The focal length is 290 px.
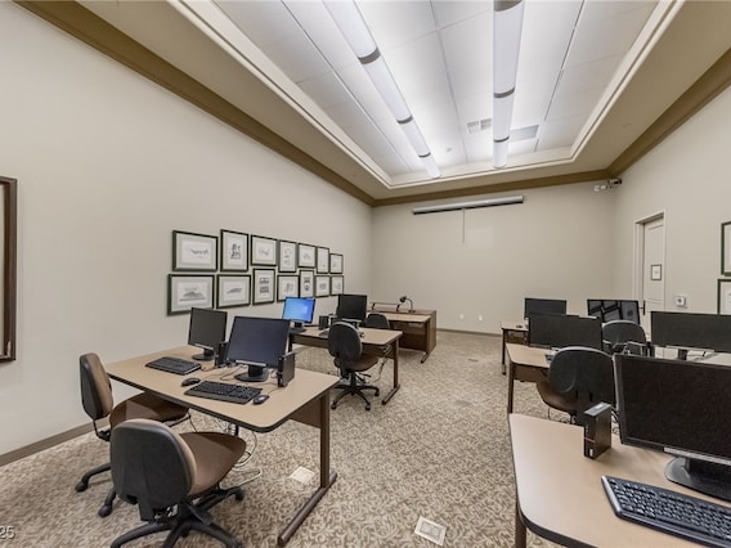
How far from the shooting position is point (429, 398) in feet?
11.3

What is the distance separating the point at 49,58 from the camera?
86.6 inches

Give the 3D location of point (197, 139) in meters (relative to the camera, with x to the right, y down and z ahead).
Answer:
(-1.95, -1.55, 3.30)

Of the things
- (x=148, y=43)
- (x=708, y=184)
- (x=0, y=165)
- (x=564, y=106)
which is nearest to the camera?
(x=0, y=165)

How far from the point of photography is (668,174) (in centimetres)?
394

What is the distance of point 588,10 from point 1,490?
5.65 m

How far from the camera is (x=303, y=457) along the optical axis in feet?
7.55

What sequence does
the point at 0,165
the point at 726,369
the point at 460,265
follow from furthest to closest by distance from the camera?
1. the point at 460,265
2. the point at 0,165
3. the point at 726,369

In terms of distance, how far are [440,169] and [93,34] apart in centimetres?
552

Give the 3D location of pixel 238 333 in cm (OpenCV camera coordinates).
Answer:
(-95, 45, 213)

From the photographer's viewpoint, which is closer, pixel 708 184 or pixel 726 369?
pixel 726 369

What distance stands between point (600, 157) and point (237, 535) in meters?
6.79

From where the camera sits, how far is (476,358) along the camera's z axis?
5.06m

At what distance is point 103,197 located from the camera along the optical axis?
8.20 feet

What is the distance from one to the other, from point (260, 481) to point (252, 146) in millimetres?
3945

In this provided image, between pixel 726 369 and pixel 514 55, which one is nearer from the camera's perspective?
pixel 726 369

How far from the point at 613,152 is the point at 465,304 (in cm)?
372

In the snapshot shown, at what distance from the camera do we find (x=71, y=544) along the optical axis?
1.48m

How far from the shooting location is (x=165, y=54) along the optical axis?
275 cm

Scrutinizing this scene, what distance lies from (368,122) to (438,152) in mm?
1698

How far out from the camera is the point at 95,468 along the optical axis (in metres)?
1.92

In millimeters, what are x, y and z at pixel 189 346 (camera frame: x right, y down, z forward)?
(-1813, 750, 2929)

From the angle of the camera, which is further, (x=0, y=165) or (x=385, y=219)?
(x=385, y=219)
